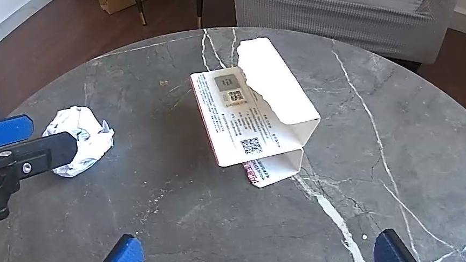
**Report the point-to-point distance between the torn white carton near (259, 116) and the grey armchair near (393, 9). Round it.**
Roughly 33 inches in a straight line.

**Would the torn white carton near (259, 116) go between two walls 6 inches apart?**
yep

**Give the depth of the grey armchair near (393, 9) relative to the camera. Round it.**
The depth is 33 inches.

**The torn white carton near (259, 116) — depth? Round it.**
About 8 inches from the camera.

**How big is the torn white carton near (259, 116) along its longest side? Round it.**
Maybe 3 inches.

